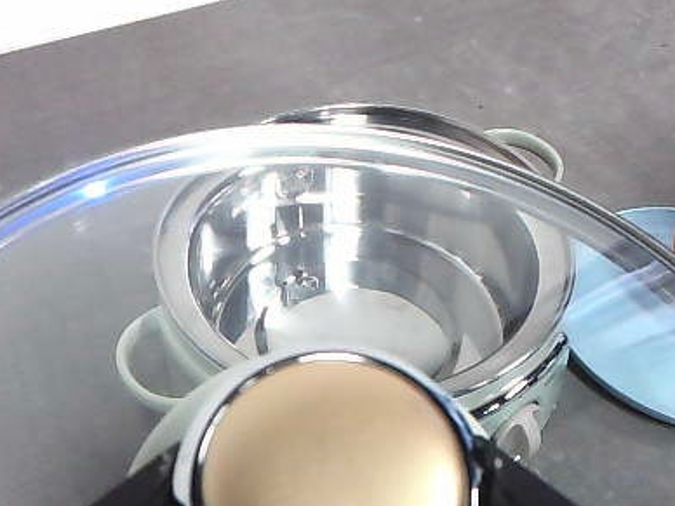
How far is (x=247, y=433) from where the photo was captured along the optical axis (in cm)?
10.6

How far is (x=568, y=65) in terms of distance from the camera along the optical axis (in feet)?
2.65

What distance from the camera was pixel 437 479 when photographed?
0.10 m

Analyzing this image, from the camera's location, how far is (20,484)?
48.3 centimetres

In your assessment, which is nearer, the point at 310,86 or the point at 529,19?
the point at 310,86

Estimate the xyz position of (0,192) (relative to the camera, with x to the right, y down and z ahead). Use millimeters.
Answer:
(-285, -51, 675)

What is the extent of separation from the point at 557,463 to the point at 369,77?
43.8 cm

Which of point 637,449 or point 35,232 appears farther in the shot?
point 637,449

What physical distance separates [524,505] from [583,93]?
2.400 ft

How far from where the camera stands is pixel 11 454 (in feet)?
1.63

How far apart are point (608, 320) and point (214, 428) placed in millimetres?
510

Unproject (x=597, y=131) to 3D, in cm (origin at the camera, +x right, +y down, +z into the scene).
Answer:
(23.8, -11.1, 73.6)

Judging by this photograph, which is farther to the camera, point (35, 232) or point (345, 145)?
point (345, 145)

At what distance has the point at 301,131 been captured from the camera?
20.0 cm

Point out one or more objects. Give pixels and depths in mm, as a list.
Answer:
- lid (23, 392): 529 mm

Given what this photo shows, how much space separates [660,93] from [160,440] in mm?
743

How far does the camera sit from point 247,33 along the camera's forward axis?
0.85 m

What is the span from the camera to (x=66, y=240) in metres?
0.63
